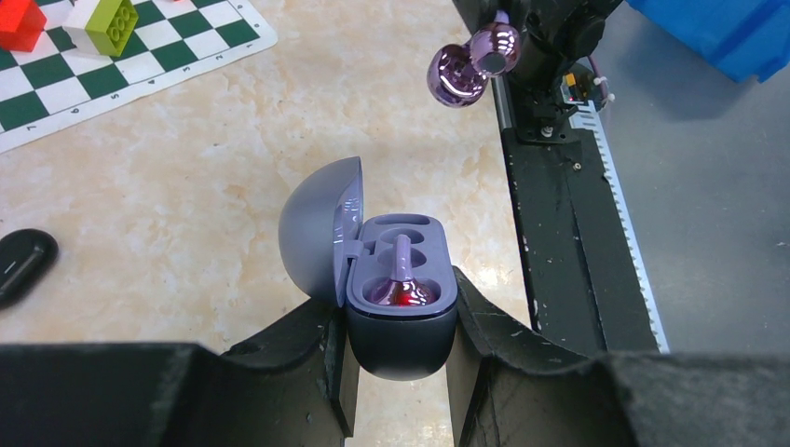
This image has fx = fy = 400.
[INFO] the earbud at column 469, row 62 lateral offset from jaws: Right: 0.7 inches.
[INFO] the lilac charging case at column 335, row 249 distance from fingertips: 2.4 inches.
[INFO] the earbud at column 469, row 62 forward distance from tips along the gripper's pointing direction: 0.8 inches.
